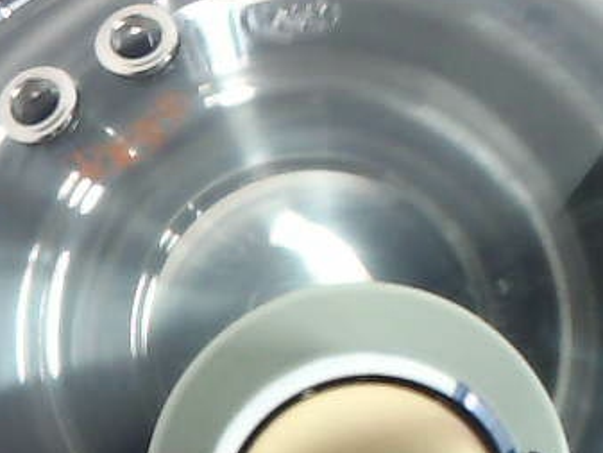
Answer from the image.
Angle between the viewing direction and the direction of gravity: 7°
